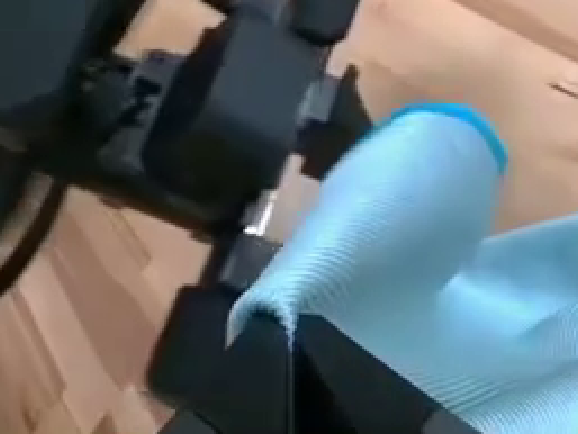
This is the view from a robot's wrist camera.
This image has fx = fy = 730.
Pixel column 106, row 302 and pixel column 259, row 64: which of them is farther from the lens?
(A) pixel column 259, row 64 (B) pixel column 106, row 302
(B)
Depth check: is pixel column 178, row 140 in front of pixel column 104, row 284 from the camera's point of view?
(A) No (B) Yes
(B)
Of pixel column 482, row 100 and pixel column 554, row 315, which one is farther from the camera?
(A) pixel column 482, row 100 (B) pixel column 554, row 315
(A)
What distance separates pixel column 482, row 100 from pixel column 259, row 64?
(A) 9.9 cm (B) 20.2 cm (C) 28.7 cm (D) 14.1 cm
(D)
How far would I have to move to get from pixel column 178, row 140 to pixel column 104, row 284 in a straight line?
(A) 12.6 cm (B) 3.3 cm (C) 6.4 cm (D) 24.7 cm
(D)
How far off is pixel column 174, row 82 from whoever took this picture?
(A) 55.7 cm (B) 26.3 cm
(B)
